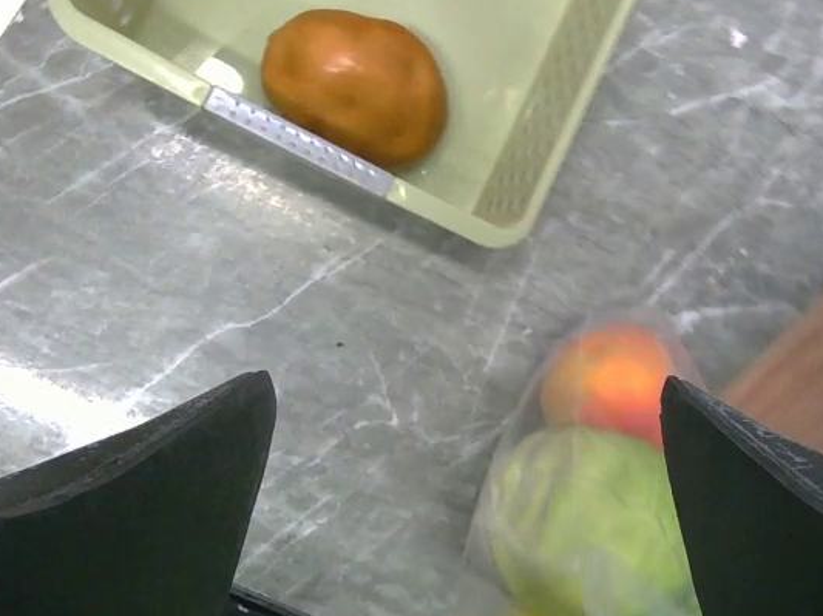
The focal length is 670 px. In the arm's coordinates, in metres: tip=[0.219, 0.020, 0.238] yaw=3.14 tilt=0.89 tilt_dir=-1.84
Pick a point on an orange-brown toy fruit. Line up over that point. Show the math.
Orange-brown toy fruit: pixel (348, 68)
Going straight down, the gripper lands at: (351, 326)
Offset right in the picture ≈ -0.009 m
Offset up in the picture ≈ 0.120 m
Picture right, in the arm's axes = (cos(yaw), sin(yaw)) = (cos(3.14), sin(3.14)) = (-1.000, 0.002)
Picture up, in the arm's axes = (-sin(yaw), cos(yaw)) = (-0.002, -1.000)
Move = offset right × picture right + offset up × picture up = -0.009 × (-1.000, 0.002) + 0.120 × (-0.002, -1.000) = (0.009, -0.120) m
New position = tip + move = (0.219, 0.020) + (0.009, -0.120) = (0.228, -0.100) m
Distance to move = √(0.009² + (-0.120)²) = 0.120 m
Lined up before the move (within 0.02 m)? 0.120 ≥ 0.02, so no
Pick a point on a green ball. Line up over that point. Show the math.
Green ball: pixel (589, 553)
Going straight down, the gripper lands at: (351, 326)
Offset right in the picture ≈ 0.071 m
Offset up in the picture ≈ -0.077 m
Picture right, in the arm's axes = (cos(yaw), sin(yaw)) = (cos(3.14), sin(3.14)) = (-1.000, 0.002)
Picture up, in the arm's axes = (-sin(yaw), cos(yaw)) = (-0.002, -1.000)
Move = offset right × picture right + offset up × picture up = 0.071 × (-1.000, 0.002) + (-0.077) × (-0.002, -1.000) = (-0.071, 0.077) m
New position = tip + move = (0.219, 0.020) + (-0.071, 0.077) = (0.148, 0.097) m
Distance to move = √((-0.071)² + 0.077²) = 0.105 m
Lined up before the move (within 0.02 m)? 0.105 ≥ 0.02, so no
